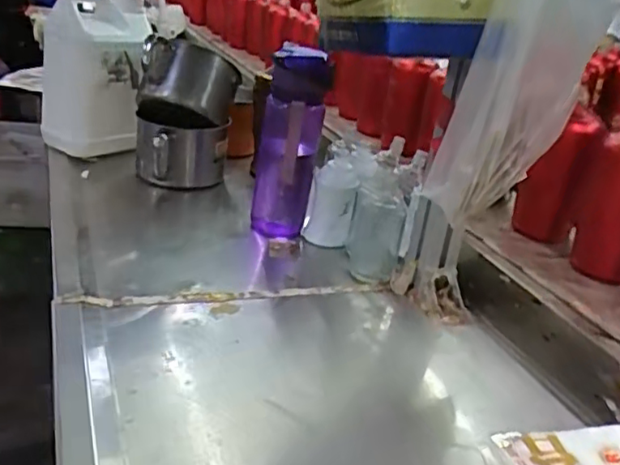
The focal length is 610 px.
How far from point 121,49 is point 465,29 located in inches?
21.02

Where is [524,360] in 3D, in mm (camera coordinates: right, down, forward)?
(213, 128, 616)

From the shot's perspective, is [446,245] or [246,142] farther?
[246,142]

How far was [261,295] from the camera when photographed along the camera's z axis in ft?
2.089

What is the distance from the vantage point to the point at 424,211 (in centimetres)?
66.8

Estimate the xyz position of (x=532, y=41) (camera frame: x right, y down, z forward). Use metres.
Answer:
(0.172, -0.148, 0.480)

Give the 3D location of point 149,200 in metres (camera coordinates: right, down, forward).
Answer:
(-0.229, -0.046, 0.865)

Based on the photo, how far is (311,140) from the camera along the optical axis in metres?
0.723

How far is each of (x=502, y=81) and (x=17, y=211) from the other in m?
1.843

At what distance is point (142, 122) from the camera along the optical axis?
2.588ft

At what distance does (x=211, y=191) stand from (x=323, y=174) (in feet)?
0.662

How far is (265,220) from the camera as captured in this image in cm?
76.5

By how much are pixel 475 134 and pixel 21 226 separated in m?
1.830

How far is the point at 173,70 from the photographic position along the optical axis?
78.3 cm

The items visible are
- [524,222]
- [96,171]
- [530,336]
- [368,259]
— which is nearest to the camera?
[530,336]

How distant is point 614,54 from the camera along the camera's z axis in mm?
1434

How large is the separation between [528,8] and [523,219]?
0.373 meters

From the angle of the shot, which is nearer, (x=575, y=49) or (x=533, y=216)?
(x=575, y=49)

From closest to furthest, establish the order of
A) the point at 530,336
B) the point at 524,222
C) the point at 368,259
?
the point at 530,336 → the point at 368,259 → the point at 524,222

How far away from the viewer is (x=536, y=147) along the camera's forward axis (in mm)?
527

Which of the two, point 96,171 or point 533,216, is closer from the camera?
point 533,216

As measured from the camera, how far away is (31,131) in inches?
76.09

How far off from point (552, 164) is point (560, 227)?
8.8 cm
